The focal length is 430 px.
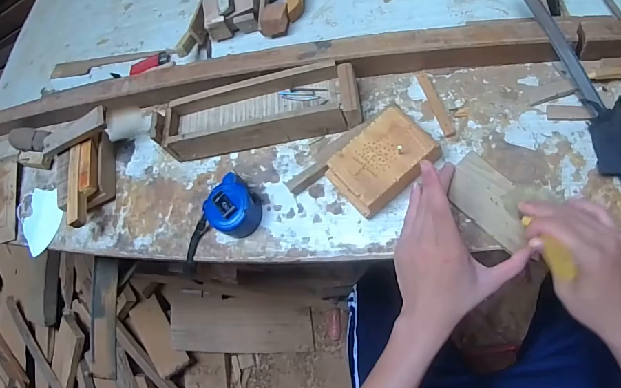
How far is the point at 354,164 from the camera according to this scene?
44.6 cm

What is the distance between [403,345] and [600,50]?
43.6cm

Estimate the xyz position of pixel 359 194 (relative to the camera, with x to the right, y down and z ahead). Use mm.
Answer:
(50, 0, 435)

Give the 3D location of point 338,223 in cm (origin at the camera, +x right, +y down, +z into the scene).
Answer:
(3.0, 3.2, 47.2)

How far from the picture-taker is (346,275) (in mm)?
1243

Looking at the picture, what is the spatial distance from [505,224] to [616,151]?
154 millimetres

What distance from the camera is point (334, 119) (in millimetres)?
490

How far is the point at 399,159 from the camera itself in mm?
432

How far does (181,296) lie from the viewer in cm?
123.0

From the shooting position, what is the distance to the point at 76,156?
0.560m

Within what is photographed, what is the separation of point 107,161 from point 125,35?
27.8 centimetres

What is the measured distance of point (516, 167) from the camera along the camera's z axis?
1.401 feet

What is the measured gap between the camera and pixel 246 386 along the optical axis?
120.7cm

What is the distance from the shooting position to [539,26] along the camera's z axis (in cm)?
43.1

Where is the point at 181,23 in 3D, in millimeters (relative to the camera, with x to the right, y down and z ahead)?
(-238, -279, 673)

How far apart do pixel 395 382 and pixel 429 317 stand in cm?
8.3
